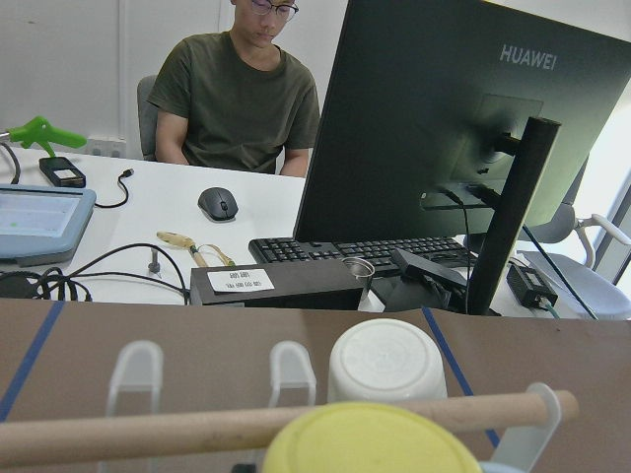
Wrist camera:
Question: Ranking the spot at pixel column 62, row 96 and the spot at pixel column 94, row 245 by distance from the camera, which comes out farther?
Answer: The spot at pixel column 62, row 96.

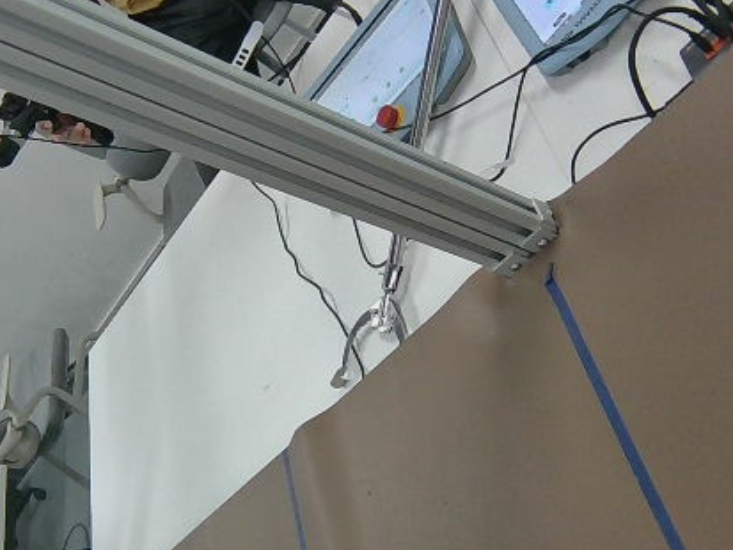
Question: Ranking the spot at pixel column 572, row 534 and the spot at pixel column 409, row 313 by distance from the camera, which comes out farther?
Answer: The spot at pixel column 409, row 313.

